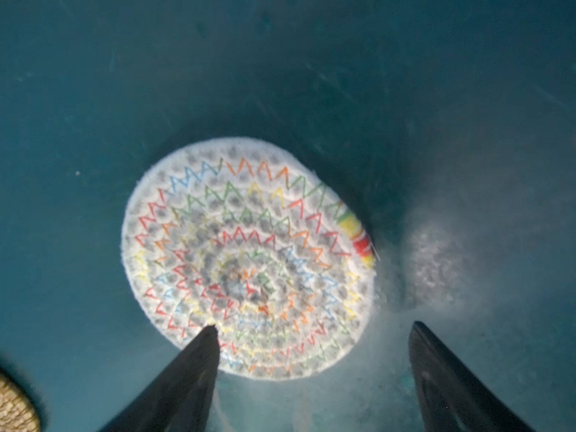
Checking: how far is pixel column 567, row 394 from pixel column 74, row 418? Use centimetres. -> 28.6 cm
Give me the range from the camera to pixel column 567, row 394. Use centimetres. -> 10.4 cm
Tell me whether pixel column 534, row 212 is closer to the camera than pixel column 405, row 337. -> yep
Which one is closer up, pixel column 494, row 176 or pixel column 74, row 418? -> pixel column 494, row 176
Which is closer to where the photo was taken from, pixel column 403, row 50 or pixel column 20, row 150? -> pixel column 403, row 50
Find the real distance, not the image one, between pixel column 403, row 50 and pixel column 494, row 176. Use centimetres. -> 4.9 cm
